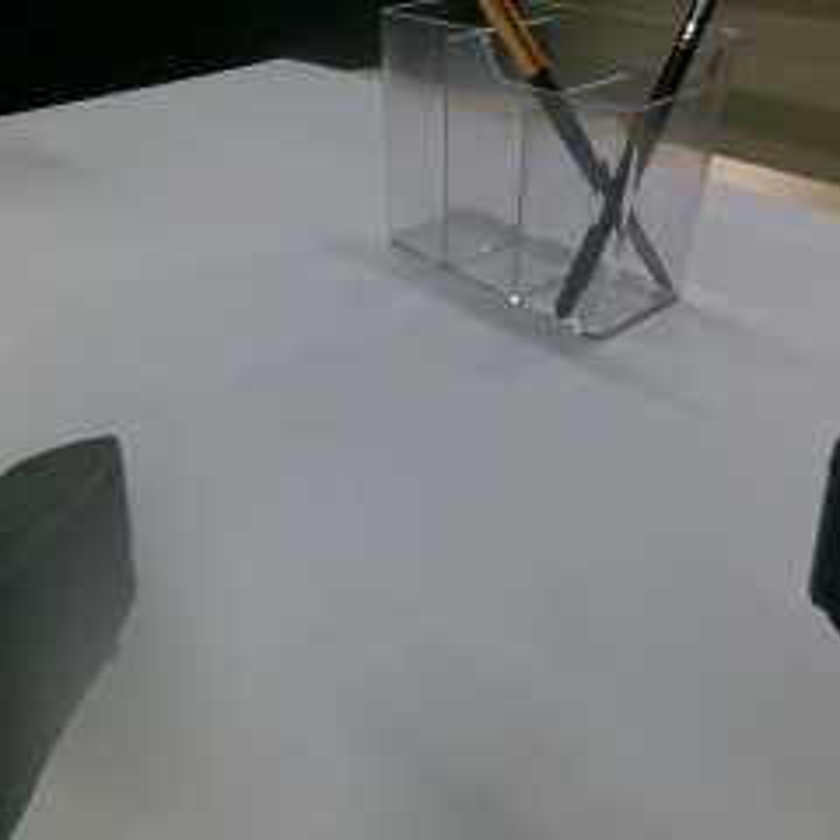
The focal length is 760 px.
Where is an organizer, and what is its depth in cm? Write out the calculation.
Location: (502, 201)
Opposite edges: (387, 140), (702, 190)
Apparent size = √((702 - 387)² + (190 - 140)²) = 319 px
Real size ≈ 13.0 cm
Distance from the camera = focal length × real size / apparent size = 760 × 13.0 / 319 = 31.0 cm
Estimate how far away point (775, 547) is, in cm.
19.8
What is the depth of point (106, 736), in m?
0.16
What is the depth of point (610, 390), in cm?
25.8
